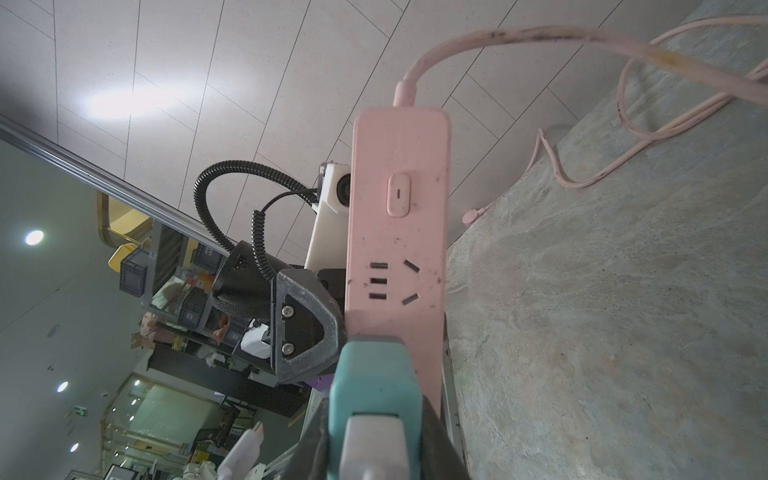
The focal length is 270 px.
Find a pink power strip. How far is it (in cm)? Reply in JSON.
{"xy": [401, 147], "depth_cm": 10.7}
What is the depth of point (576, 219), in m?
0.335
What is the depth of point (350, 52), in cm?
45.9
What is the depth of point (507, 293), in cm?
38.0
